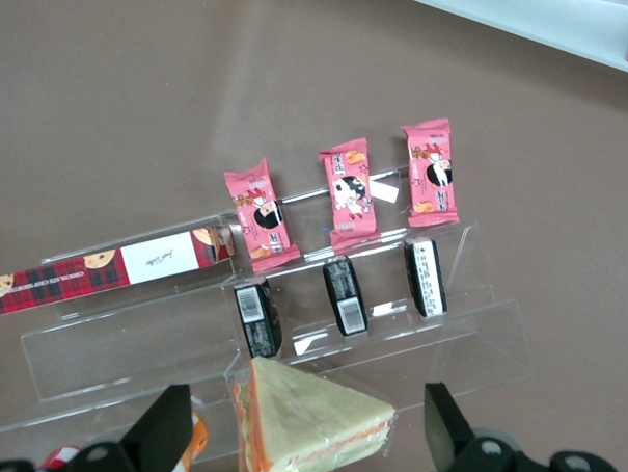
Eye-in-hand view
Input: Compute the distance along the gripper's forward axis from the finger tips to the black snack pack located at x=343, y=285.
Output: ~23.0 cm
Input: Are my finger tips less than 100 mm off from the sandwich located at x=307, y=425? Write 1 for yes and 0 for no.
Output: 0
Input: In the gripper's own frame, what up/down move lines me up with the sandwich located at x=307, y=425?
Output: down 10.2 cm
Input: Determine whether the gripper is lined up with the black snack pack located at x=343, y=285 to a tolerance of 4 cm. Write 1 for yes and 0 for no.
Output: 1
